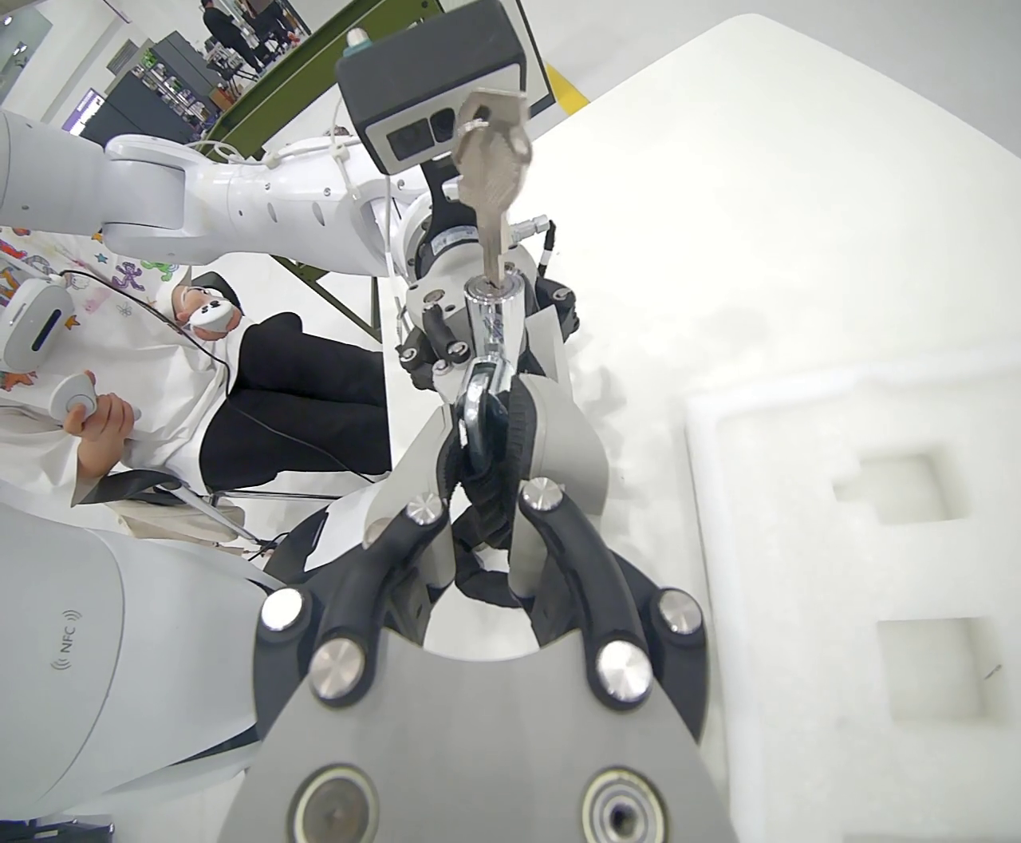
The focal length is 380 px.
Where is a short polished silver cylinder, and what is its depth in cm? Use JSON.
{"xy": [494, 311], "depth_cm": 12.0}
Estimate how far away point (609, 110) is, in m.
0.470
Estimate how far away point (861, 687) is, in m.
0.161
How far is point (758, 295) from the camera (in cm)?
29.0
